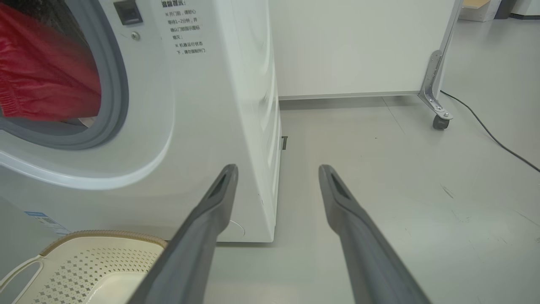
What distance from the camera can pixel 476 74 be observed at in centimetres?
88.6

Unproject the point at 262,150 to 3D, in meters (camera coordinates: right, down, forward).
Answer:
(-0.010, -0.028, 0.317)

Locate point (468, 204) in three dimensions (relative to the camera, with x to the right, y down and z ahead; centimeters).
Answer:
(42.8, 7.5, 43.1)

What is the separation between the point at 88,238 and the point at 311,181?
465 mm

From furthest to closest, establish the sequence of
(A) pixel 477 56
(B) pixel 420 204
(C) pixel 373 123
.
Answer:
(A) pixel 477 56
(C) pixel 373 123
(B) pixel 420 204

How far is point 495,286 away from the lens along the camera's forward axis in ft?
1.022

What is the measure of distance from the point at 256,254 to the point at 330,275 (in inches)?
5.64

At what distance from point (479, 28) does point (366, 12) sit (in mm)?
1767

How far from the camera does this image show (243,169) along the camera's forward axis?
266 mm

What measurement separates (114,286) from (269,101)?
0.461 m

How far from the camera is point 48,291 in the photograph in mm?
317

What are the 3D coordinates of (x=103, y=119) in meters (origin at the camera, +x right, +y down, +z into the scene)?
(-0.194, -0.059, 0.241)

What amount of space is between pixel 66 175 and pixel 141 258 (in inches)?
7.02

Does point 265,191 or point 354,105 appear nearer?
point 265,191

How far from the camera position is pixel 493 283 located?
315mm

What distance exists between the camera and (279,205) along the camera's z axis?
0.496 metres

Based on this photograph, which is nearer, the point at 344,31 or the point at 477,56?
the point at 344,31

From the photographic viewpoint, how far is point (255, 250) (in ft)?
1.385

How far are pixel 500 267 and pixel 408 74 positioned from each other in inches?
23.27

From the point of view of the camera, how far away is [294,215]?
47.0cm

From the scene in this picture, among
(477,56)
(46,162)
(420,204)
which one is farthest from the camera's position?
(477,56)

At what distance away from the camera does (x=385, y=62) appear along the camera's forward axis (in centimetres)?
65.3
